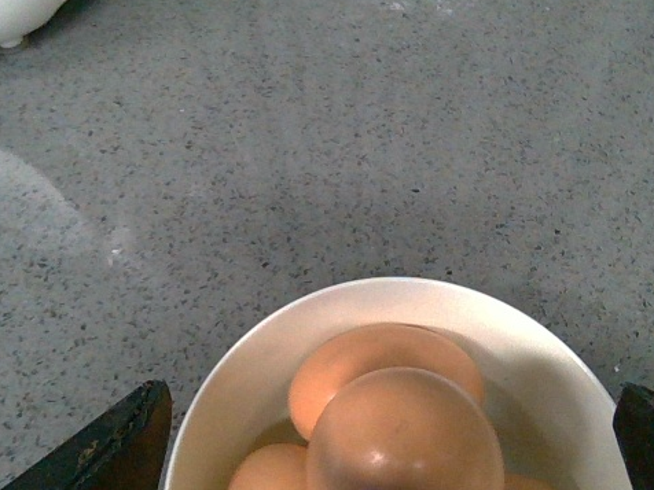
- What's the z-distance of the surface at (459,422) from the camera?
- 10.7 cm
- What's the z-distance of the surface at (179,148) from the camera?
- 26.0 cm
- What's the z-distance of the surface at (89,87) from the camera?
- 28.7 cm
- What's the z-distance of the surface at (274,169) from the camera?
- 24.9 cm
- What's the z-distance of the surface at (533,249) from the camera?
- 21.8 cm
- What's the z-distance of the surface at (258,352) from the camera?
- 15.3 cm
